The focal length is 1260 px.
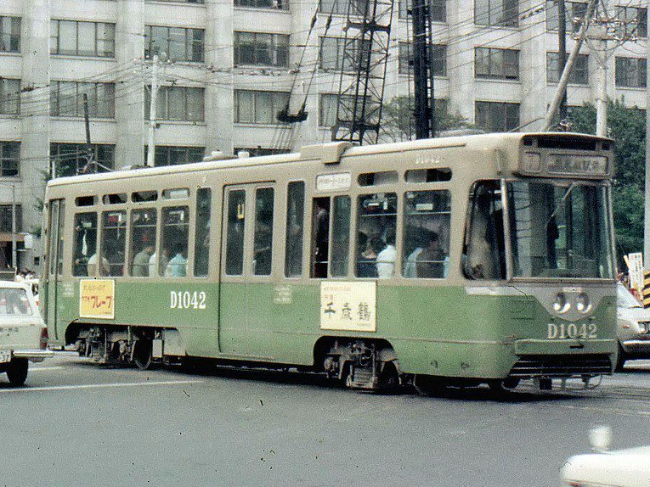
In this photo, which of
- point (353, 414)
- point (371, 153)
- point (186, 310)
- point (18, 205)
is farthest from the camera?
point (18, 205)

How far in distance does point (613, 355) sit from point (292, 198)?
4.59 m

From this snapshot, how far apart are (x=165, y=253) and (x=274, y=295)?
2822 mm

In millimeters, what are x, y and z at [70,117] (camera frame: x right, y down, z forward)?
(-12729, -6322, 63212)

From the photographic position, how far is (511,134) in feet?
46.5

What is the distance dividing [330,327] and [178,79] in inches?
1984

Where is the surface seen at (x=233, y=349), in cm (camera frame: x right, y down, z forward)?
(-126, 146, 1734)

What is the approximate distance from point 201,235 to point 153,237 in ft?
4.28

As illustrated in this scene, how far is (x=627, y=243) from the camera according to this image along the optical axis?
62.8 m

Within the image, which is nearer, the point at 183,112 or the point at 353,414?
the point at 353,414

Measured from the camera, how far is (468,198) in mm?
13955

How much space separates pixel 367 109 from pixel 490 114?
53.4 ft

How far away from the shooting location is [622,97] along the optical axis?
65.9 meters

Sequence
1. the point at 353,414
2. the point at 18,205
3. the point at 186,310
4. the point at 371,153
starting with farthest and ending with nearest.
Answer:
the point at 18,205, the point at 186,310, the point at 371,153, the point at 353,414

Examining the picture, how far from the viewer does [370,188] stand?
50.0ft

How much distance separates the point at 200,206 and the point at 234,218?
83 centimetres

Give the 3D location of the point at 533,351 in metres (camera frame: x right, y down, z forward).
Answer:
(2.30, 1.20, 13.90)

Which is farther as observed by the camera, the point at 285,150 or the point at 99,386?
the point at 285,150

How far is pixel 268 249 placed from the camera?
16.8 metres

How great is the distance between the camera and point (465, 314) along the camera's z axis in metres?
14.0

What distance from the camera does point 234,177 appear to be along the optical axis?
17.5 metres

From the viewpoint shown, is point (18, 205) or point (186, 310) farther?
point (18, 205)

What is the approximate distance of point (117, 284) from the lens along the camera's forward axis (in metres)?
19.7
